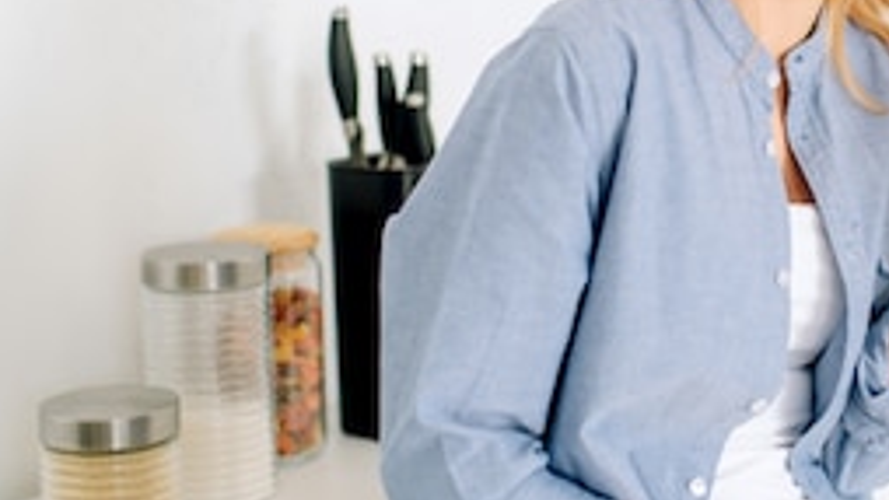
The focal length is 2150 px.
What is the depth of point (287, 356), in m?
1.912
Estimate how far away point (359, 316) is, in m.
1.958
